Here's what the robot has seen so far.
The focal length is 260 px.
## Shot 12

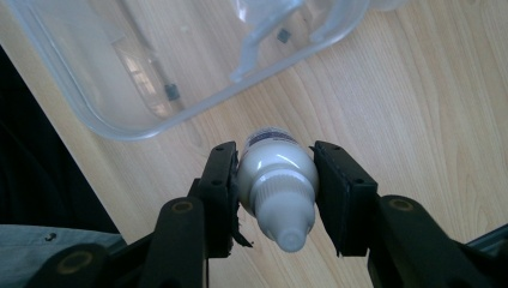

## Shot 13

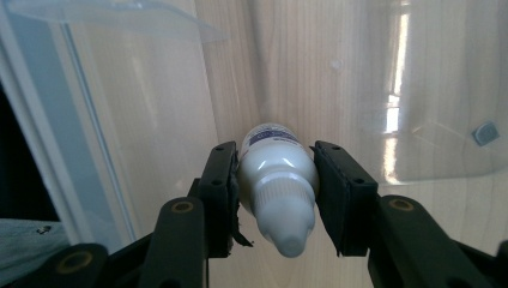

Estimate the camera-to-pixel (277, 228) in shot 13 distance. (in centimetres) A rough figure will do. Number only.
7
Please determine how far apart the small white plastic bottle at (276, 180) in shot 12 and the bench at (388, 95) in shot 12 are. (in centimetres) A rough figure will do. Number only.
23
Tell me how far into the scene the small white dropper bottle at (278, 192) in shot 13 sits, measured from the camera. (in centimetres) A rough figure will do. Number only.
7
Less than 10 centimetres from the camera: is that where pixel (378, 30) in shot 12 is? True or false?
false
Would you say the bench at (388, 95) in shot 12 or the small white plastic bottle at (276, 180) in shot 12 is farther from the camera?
bench
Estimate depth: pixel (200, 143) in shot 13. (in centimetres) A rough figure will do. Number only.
16
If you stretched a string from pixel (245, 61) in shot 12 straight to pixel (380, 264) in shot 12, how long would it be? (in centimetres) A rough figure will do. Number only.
22
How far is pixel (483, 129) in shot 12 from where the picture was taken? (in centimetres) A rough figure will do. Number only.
27
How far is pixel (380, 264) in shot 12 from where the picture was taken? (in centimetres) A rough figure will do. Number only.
7
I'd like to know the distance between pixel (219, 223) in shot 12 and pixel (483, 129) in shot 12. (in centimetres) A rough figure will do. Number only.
32
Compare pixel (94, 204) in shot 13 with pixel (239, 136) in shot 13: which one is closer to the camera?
pixel (239, 136) in shot 13
